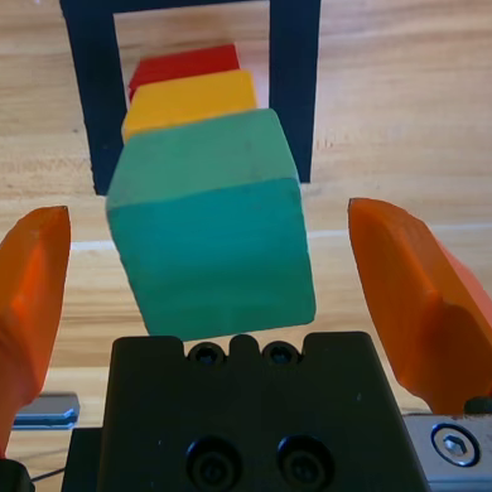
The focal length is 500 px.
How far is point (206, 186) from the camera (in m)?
0.102
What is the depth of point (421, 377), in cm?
10.2
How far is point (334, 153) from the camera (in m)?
0.224
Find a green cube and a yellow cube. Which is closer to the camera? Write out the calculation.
Green cube: at (207, 215), depth ≈ 10.4 cm
Yellow cube: at (170, 104), depth ≈ 15.1 cm
Comparison: 10.4 < 15.1
Answer: green cube
